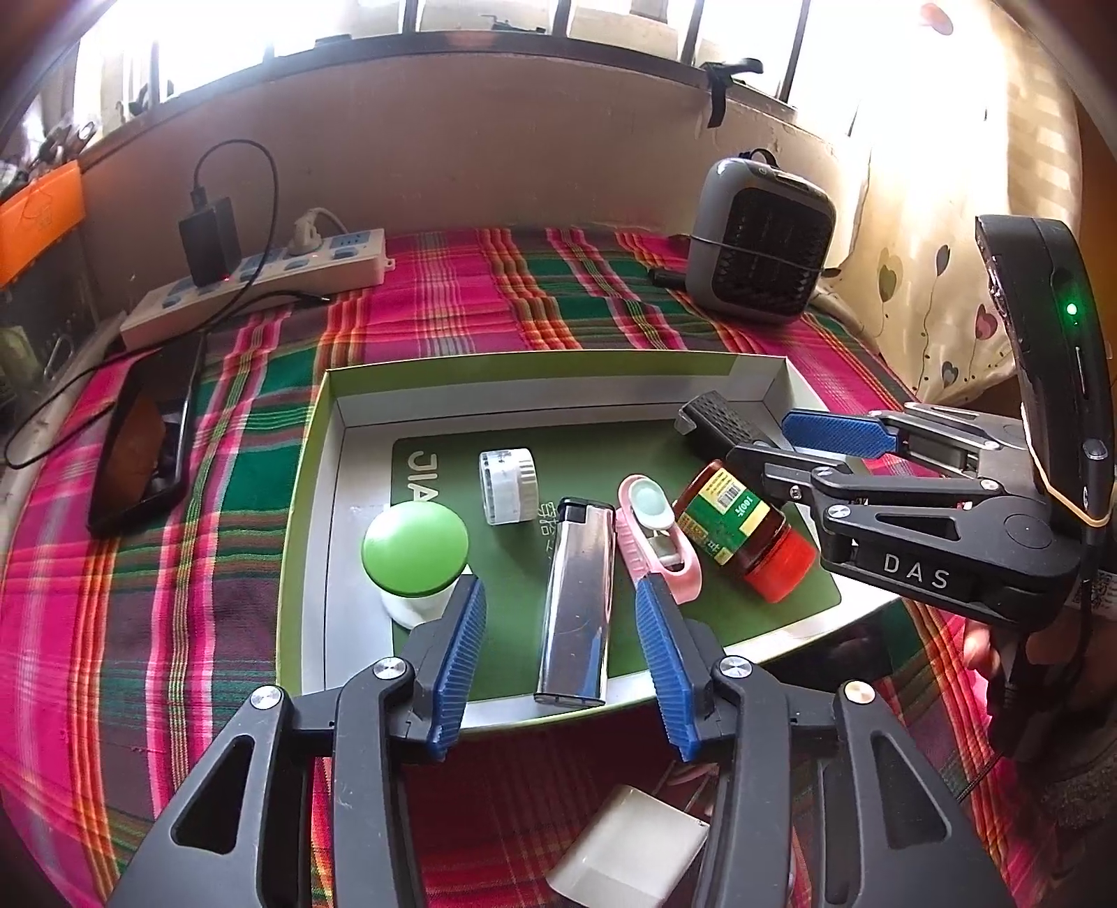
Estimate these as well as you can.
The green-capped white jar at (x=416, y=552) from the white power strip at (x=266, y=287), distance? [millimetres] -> 277 millimetres
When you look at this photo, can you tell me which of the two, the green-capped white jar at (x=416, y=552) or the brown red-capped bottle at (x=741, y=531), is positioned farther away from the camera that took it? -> the brown red-capped bottle
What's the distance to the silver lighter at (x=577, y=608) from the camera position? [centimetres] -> 13.7 centimetres
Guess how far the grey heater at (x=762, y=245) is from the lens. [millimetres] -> 265 millimetres
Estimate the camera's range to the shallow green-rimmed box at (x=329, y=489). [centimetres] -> 15.8 centimetres
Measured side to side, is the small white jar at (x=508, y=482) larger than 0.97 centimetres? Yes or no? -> yes
